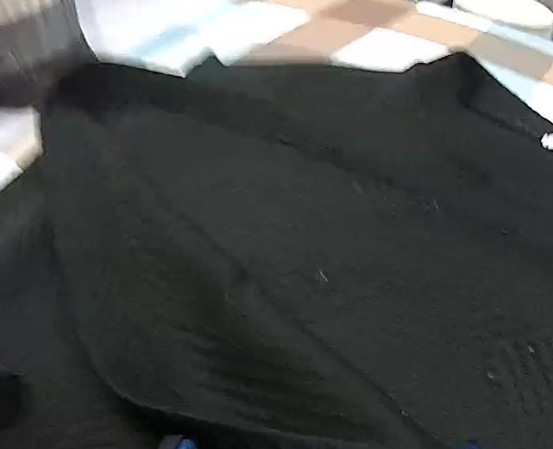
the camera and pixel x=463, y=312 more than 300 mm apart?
No
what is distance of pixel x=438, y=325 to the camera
166 mm
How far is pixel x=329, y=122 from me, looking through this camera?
248 mm
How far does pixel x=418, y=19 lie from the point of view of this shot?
356 mm
